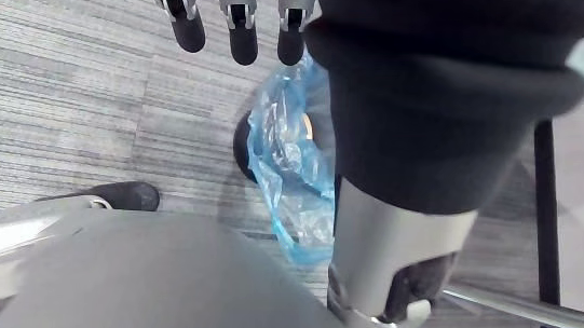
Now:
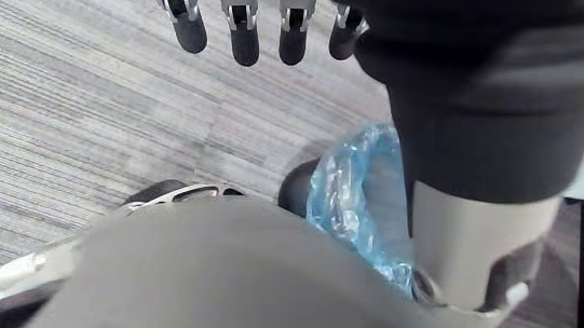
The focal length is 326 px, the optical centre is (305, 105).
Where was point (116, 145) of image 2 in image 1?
[41, 120]
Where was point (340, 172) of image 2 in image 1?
[275, 105]
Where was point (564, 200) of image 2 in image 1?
hidden
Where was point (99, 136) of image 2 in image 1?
[19, 113]
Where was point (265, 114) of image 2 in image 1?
[204, 64]
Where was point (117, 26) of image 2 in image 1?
out of view
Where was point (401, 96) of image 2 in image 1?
on the gripper
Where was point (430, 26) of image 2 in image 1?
on the gripper
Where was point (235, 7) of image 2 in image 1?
on the gripper
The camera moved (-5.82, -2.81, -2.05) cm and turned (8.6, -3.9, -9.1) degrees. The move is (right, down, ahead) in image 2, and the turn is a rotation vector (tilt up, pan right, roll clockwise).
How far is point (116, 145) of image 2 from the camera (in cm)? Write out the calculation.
In image 1: (41, 120)
Lens distortion: small
With the camera's turn undone = (41, 120) rotated by (-8.6, 3.9, 9.1) degrees = (71, 129)
Disparity in x = 71 − 116 = -45 px
Pixels from centre = 71 − 305 = -234 px
Depth = (focal length × move right − pixels from centre × move ahead) ÷ disparity = (326 × (-5.82) − (-234) × (-2.05)) ÷ (-45) = (-1897.32 − 479.7) ÷ (-45) = -2377.02 ÷ (-45) = 52.8 cm
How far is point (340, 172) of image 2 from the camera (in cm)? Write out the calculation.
In image 1: (275, 105)
Lens distortion: small
With the camera's turn undone = (275, 105) rotated by (-8.6, 3.9, 9.1) degrees = (294, 151)
Disparity in x = 294 − 340 = -46 px
Pixels from centre = 294 − 305 = -11 px
Depth = (focal length × move right − pixels from centre × move ahead) ÷ disparity = (326 × (-5.82) − (-11) × (-2.05)) ÷ (-46) = (-1897.32 − 22.55) ÷ (-46) = -1919.87 ÷ (-46) = 41.7 cm
